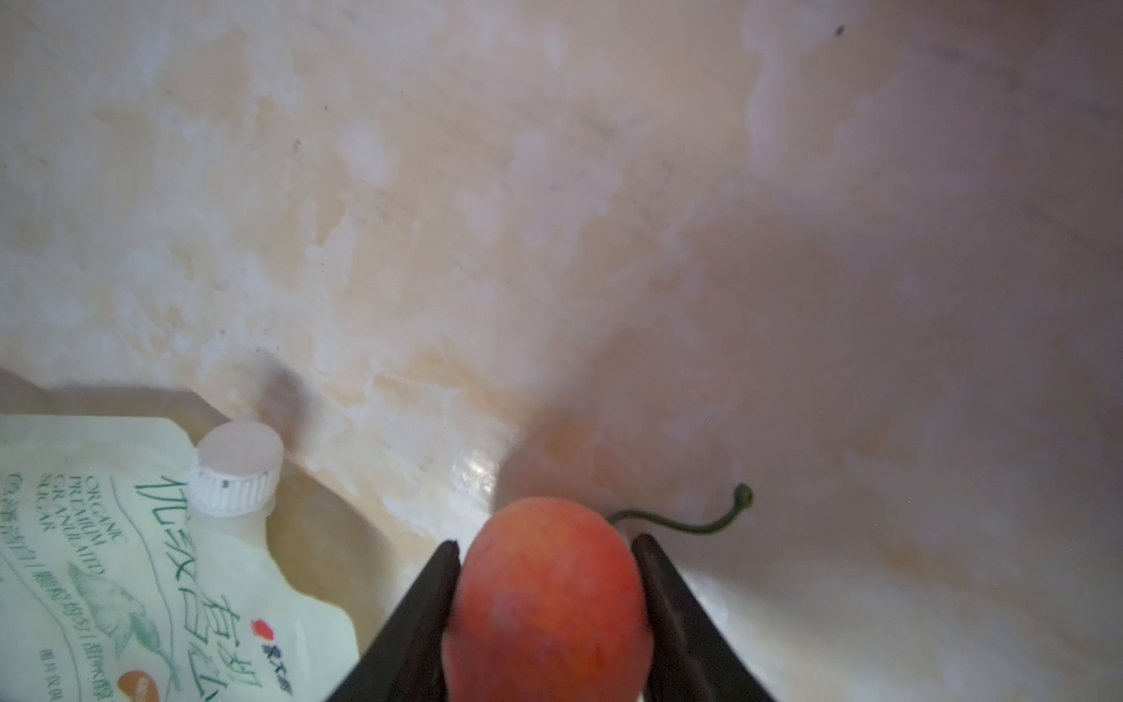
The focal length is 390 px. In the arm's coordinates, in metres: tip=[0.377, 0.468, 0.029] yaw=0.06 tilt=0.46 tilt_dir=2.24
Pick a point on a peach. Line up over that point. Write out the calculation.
Peach: at (547, 601)
Where the gripper would land: (542, 559)
Error right in the picture ≈ 0.008 m
Error up in the picture ≈ 0.010 m (measured parallel to the ground, though from here the point appears below the landing spot)
Picture right, in the arm's axes = (cos(yaw), sin(yaw)) = (cos(0.06), sin(0.06)) = (0.998, 0.060)
Picture up, in the arm's axes = (-sin(yaw), cos(yaw)) = (-0.060, 0.998)
Move = error right · picture right + error up · picture up = 0.008 · (0.998, 0.060) + 0.010 · (-0.060, 0.998) = (0.007, 0.010) m
Target = tip + move = (0.377, 0.468) + (0.007, 0.010) = (0.384, 0.478) m
Distance to move = √(0.007² + 0.010²) = 0.012 m
Lined up before moving (within 0.02 m)? 0.012 < 0.02, so yes
